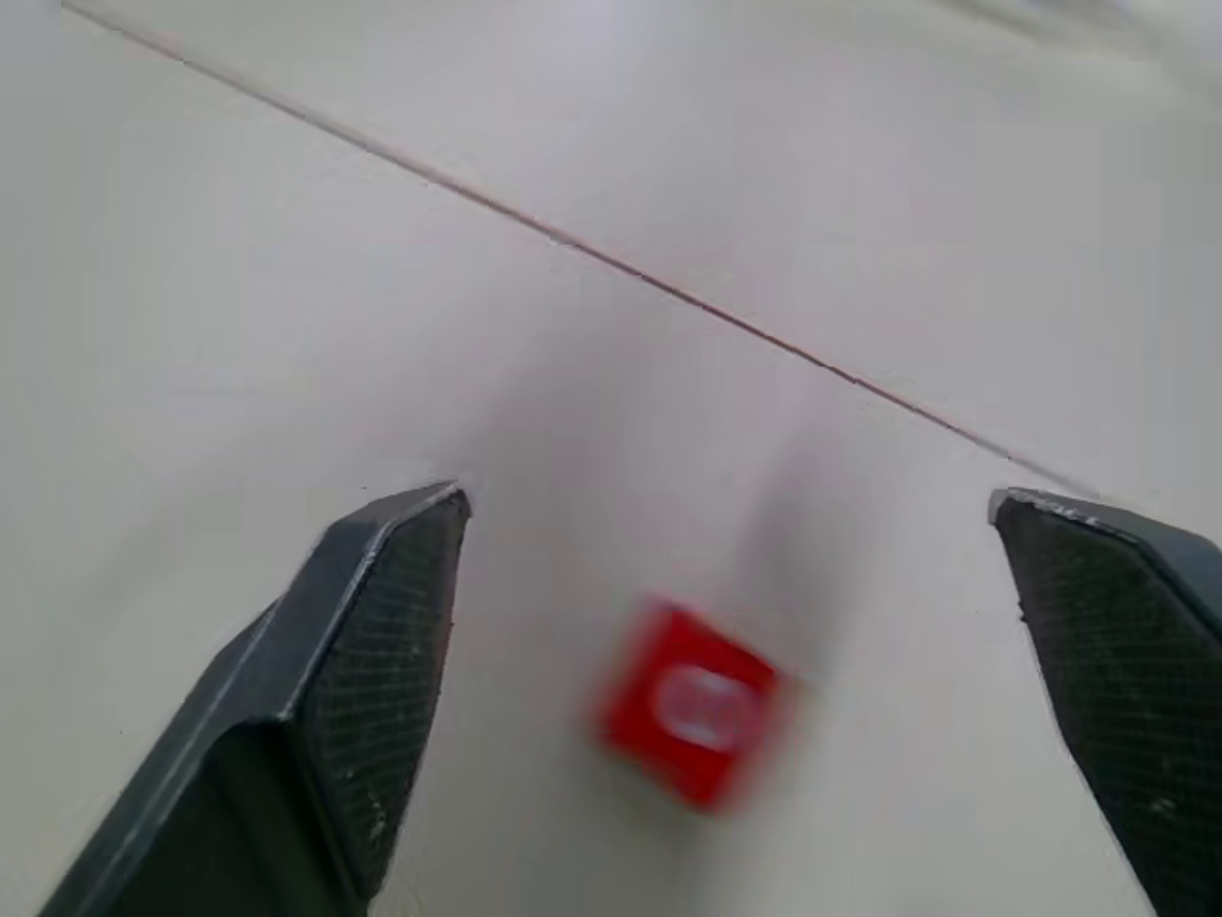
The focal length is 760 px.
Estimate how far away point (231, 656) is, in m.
0.061
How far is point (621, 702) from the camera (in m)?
0.146
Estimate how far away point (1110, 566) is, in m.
0.074
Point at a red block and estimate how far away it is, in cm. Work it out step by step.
Pixel: (694, 705)
Opposite edges: (649, 770), (732, 640)
Size in pixels = sqrt((732 - 649)**2 + (770 - 640)**2) = 154 px
Actual size ~ 3.0 cm
Distance from the camera = focal length * actual size / size in pixels = 760 * 3.0 / 154 = 14.8 cm
